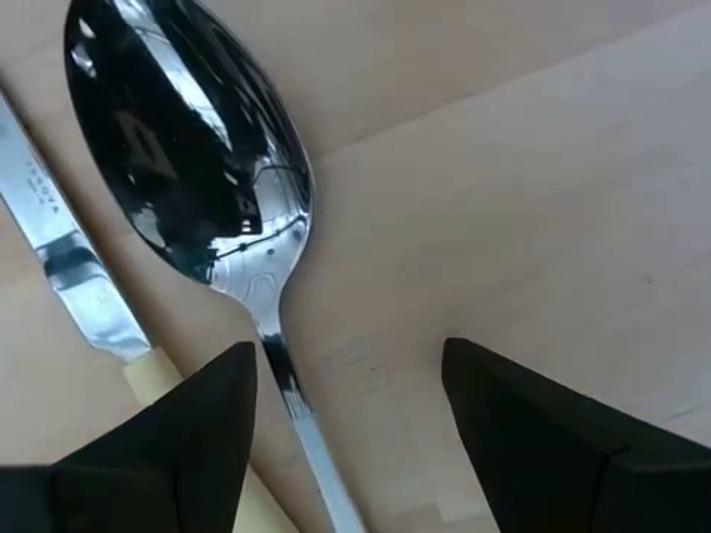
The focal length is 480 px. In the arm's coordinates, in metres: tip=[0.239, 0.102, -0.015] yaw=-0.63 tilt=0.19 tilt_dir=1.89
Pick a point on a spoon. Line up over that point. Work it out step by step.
Spoon: pixel (197, 135)
Going straight down, the gripper lands at: (347, 354)
Error right in the image ≈ -0.028 m
Error up in the image ≈ 0.048 m
Image right, in the arm's axes = (cos(yaw), sin(yaw)) = (cos(-0.63), sin(-0.63)) = (0.808, -0.589)
Image up, in the arm's axes = (-sin(yaw), cos(yaw)) = (0.589, 0.808)
Move = error right · image right + error up · image up = -0.028 · (0.808, -0.589) + 0.048 · (0.589, 0.808) = (0.006, 0.055) m
Target = tip + move = (0.239, 0.102) + (0.006, 0.055) = (0.245, 0.157) m
Length of the move = √(0.006² + 0.055²) = 0.055 m
Lined up before the move (within 0.02 m)? 0.055 ≥ 0.02, so no
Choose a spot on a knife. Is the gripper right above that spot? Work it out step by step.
Knife: pixel (19, 165)
Going straight down, the gripper lands at: (347, 354)
Error right in the image ≈ -0.072 m
Error up in the image ≈ 0.043 m
Image right, in the arm's axes = (cos(yaw), sin(yaw)) = (cos(-0.63), sin(-0.63)) = (0.808, -0.589)
Image up, in the arm's axes = (-sin(yaw), cos(yaw)) = (0.589, 0.808)
Move = error right · image right + error up · image up = -0.072 · (0.808, -0.589) + 0.043 · (0.589, 0.808) = (-0.033, 0.077) m
Target = tip + move = (0.239, 0.102) + (-0.033, 0.077) = (0.206, 0.179) m
Length of the move = √((-0.033)² + 0.077²) = 0.084 m
Lined up (within 0.02 m)? 0.084 ≥ 0.02, so no
